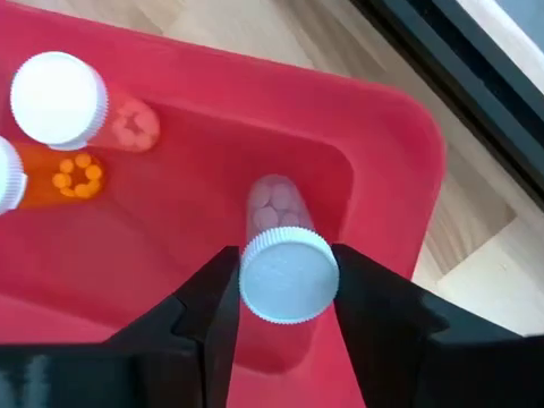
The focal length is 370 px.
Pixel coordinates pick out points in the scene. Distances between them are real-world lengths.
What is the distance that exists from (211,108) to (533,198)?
0.140 meters

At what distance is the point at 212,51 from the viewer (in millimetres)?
94

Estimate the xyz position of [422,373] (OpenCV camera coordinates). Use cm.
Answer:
(2.5, 2.8, 6.1)

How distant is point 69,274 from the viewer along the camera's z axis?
0.171 meters

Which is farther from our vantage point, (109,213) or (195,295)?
(109,213)

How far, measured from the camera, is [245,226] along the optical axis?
0.164m

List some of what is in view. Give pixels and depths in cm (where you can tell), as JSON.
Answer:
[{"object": "red bin", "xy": [373, 135]}, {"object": "white-capped medicine bottle", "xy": [286, 263], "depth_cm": 9.4}]

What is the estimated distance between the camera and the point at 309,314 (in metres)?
0.098

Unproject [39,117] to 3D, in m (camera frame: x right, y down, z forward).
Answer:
(-0.066, -0.024, 0.101)

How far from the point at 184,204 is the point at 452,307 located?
0.121m

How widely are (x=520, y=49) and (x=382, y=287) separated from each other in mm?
132

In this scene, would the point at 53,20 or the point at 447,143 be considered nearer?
the point at 53,20

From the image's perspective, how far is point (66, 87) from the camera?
3.94 inches

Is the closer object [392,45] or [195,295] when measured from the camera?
[195,295]

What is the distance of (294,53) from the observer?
15.8cm

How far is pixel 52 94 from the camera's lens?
100 mm

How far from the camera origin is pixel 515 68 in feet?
0.452

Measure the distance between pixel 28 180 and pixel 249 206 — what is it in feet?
0.254
